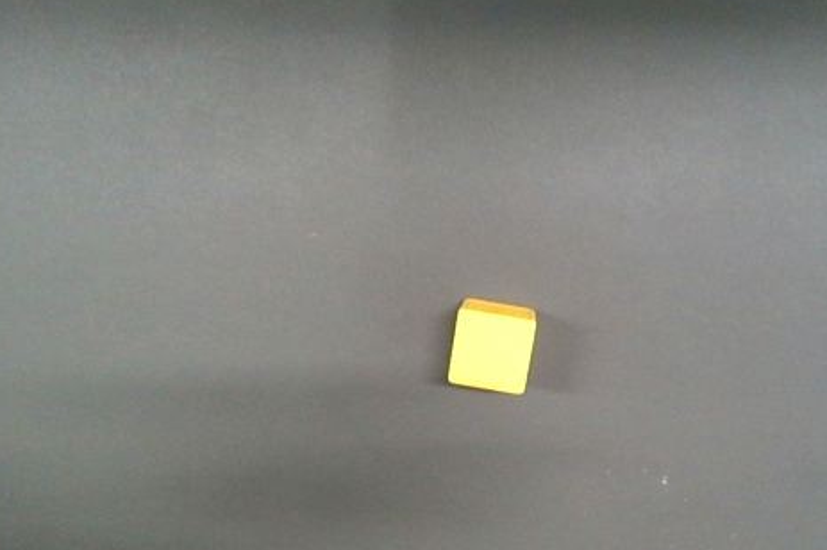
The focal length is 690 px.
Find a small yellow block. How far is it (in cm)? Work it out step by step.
Location: (492, 354)
Endpoints: (485, 387), (499, 305)
Size in pixels = √((499 - 485)² + (387 - 305)²) = 83 px
Actual size ≈ 5.5 cm
Depth = focal length · actual size / size in pixels = 690 · 5.5 / 83 = 45.7 cm
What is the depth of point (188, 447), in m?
0.525
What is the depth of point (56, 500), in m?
0.541
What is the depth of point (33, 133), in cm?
48.3
